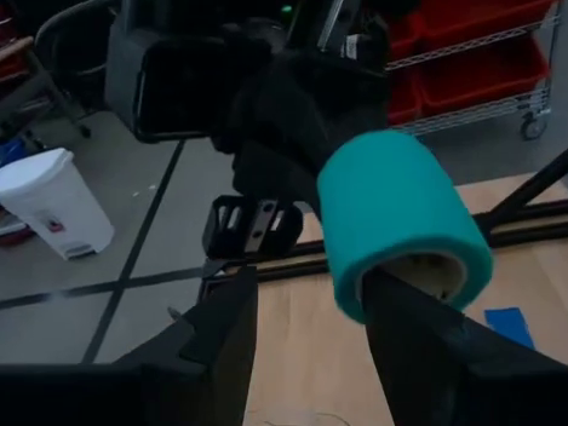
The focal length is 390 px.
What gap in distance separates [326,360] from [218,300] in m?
0.60

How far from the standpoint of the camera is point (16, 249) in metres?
2.70

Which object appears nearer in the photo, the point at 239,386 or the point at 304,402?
the point at 239,386

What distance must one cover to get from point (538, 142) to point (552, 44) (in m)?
0.47

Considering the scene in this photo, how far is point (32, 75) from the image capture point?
3655mm

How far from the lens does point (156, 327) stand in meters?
1.81

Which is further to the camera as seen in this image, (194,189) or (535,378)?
(194,189)

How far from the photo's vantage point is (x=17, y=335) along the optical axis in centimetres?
204.5

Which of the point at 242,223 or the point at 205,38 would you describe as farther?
the point at 242,223

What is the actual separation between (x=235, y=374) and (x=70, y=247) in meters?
2.65

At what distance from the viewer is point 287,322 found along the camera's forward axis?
2.318ft

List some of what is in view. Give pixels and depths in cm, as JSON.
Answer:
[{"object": "roll", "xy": [397, 213], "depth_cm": 10.7}]

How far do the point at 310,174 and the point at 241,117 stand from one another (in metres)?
0.05

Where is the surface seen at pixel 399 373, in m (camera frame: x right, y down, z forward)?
(0.025, 0.035, 0.085)

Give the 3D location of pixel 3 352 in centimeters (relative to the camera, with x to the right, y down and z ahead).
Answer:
(-145.0, 72.2, 197.5)

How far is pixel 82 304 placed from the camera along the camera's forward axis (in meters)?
2.08

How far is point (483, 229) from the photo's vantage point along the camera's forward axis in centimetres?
70.2

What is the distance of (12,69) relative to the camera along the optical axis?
3.52 m
